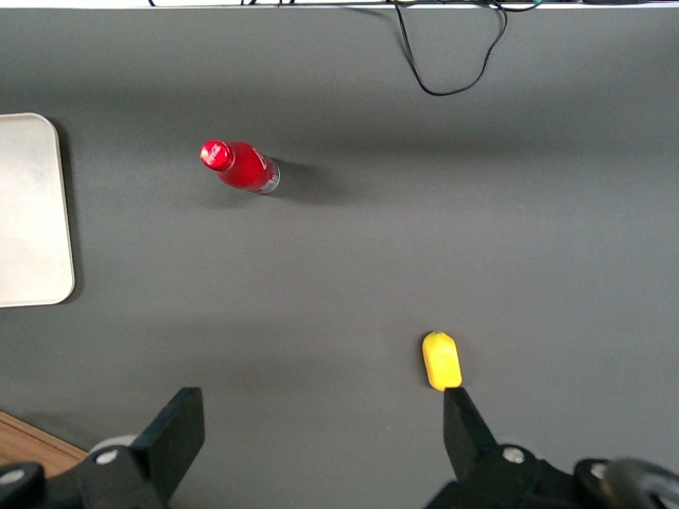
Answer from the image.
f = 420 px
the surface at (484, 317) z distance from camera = 616 mm
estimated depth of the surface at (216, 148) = 409 mm
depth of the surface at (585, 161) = 595 mm
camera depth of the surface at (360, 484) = 643 mm
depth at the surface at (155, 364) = 630 mm
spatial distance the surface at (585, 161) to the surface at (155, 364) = 686 mm
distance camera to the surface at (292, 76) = 586 mm
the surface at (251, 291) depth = 615 mm
